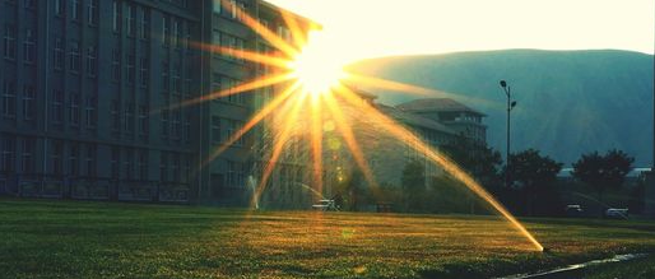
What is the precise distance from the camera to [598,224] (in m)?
44.8

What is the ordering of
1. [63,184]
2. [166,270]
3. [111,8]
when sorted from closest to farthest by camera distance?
[166,270], [63,184], [111,8]

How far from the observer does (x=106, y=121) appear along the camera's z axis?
3019 inches

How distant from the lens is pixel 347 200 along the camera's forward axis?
7711 centimetres

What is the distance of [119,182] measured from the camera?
71534 mm

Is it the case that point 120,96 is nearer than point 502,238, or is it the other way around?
point 502,238

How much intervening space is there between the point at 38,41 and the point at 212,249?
57340 millimetres

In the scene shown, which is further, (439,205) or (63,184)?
(439,205)

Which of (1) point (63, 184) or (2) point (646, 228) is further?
(1) point (63, 184)

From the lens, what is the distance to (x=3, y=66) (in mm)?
65669

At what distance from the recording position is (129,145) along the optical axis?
259ft

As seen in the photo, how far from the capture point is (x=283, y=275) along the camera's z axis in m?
11.5

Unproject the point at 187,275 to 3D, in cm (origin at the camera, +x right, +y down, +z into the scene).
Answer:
(-154, 150, 1081)

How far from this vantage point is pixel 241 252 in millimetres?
14755

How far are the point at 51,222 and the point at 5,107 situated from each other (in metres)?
46.9

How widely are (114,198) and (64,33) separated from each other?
12.6 meters

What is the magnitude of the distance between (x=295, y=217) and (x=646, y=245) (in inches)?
653

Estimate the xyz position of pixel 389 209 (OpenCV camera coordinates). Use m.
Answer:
(4.89, 5.55, 77.64)

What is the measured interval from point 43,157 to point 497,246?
54559 millimetres

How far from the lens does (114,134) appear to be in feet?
255

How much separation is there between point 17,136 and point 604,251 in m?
54.0

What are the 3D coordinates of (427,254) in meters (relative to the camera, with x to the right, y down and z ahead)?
(1.67, 1.92, 16.40)

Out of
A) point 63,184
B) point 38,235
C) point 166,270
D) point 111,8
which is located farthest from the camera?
point 111,8
